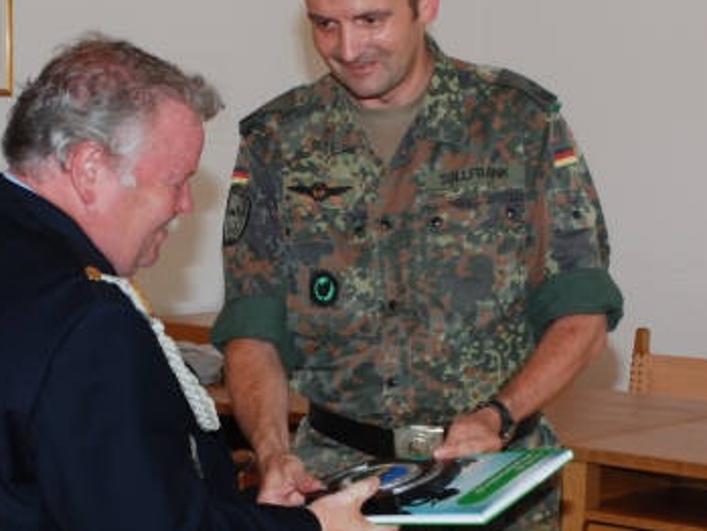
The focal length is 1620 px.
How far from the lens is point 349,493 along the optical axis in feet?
6.63

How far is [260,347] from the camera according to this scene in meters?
2.67

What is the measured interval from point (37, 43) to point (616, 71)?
207 centimetres

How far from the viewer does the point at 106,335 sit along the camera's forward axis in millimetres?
1722

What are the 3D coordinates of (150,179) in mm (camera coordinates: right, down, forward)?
(-235, -100, 1881)

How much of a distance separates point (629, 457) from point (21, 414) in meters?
2.11

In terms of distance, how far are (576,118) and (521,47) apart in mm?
361

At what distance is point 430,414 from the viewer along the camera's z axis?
262cm

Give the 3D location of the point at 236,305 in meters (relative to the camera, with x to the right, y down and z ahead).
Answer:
(-0.20, 0.07, 2.71)

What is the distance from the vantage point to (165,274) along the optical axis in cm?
623

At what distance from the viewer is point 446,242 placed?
2.63 m

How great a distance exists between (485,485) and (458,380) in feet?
1.81

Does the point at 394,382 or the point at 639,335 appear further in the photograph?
the point at 639,335

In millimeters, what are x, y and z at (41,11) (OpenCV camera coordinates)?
(-1099, -895, 5731)

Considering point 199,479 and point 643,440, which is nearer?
point 199,479

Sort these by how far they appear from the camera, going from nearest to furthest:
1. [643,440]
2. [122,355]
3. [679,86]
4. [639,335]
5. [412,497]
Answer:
[122,355] → [412,497] → [643,440] → [639,335] → [679,86]

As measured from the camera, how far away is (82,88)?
1.85 meters

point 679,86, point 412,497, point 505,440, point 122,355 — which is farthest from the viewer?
point 679,86

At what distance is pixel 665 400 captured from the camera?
447cm

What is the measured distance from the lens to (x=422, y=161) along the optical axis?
267 centimetres

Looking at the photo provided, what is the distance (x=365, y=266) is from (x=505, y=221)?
24cm

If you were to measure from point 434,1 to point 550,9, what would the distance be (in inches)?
142

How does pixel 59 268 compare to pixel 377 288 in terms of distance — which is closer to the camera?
pixel 59 268
